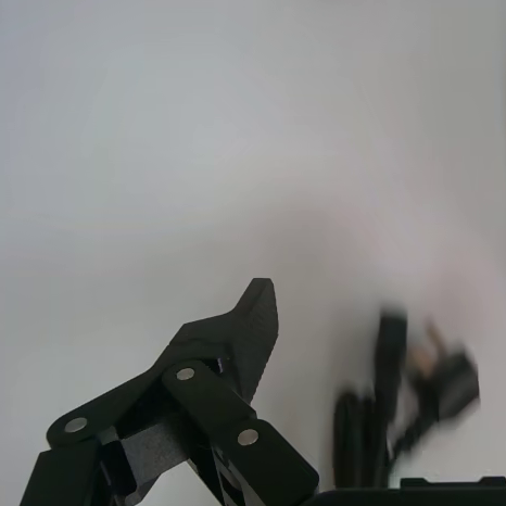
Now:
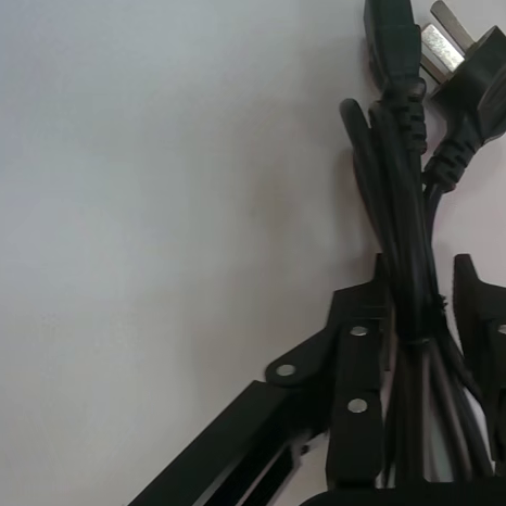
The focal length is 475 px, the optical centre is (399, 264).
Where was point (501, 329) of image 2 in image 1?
on the gripper
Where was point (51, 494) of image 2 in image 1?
out of view
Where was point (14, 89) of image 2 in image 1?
hidden
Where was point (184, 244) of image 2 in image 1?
hidden
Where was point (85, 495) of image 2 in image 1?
out of view
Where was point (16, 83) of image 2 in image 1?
hidden
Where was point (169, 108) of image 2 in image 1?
[286, 380]
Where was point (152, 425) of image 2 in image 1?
out of view
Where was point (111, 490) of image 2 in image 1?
out of view
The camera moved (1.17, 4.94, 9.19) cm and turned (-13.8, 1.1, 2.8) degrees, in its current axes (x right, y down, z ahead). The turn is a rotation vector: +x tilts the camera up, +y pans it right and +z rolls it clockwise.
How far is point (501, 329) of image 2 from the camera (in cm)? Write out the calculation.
In image 1: it moves with the camera, so can't triangulate
Depth by eye: about 10.7 cm
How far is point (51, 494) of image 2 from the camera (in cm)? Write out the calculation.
In image 1: out of view, so can't triangulate
Depth by eye: about 12.1 cm
